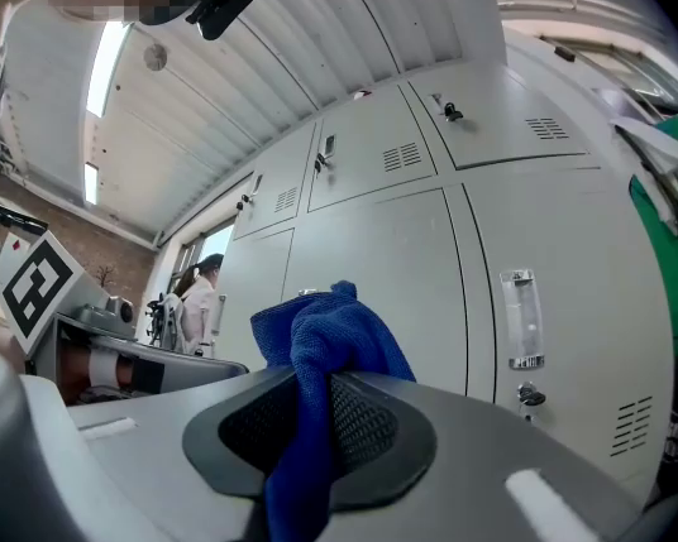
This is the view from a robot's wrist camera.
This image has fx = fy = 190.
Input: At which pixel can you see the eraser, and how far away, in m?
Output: not found
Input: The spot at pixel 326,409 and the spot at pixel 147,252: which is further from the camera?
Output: spot at pixel 147,252
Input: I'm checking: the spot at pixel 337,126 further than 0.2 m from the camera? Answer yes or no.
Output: yes
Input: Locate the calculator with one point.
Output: not in view
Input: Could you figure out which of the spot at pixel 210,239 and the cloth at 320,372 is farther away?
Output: spot at pixel 210,239
